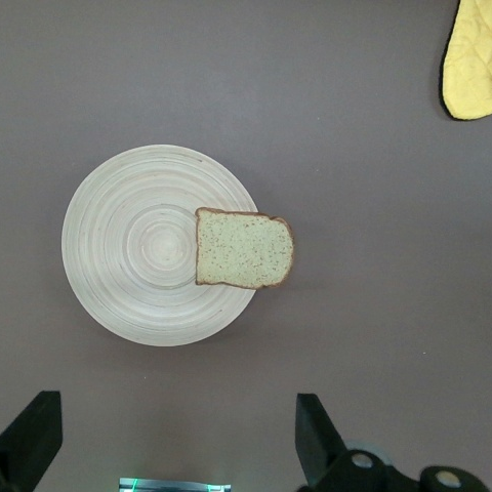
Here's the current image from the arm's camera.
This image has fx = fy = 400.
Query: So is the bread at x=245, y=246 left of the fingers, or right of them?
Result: Right
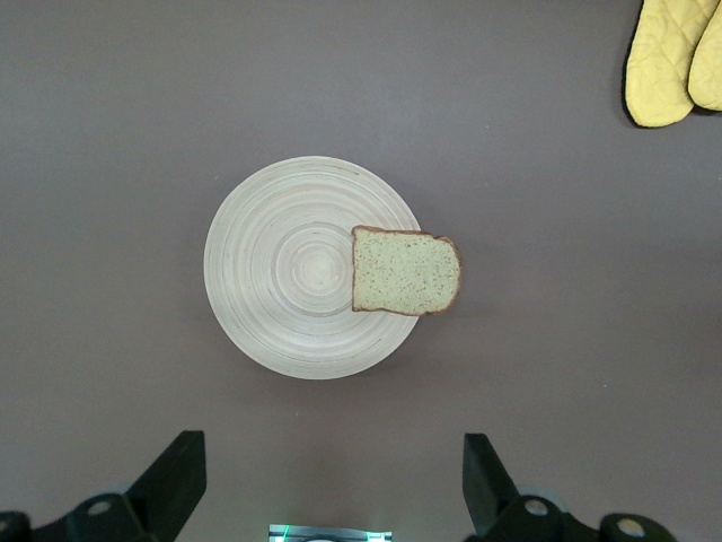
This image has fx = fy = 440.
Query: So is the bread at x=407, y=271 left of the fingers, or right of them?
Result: Right
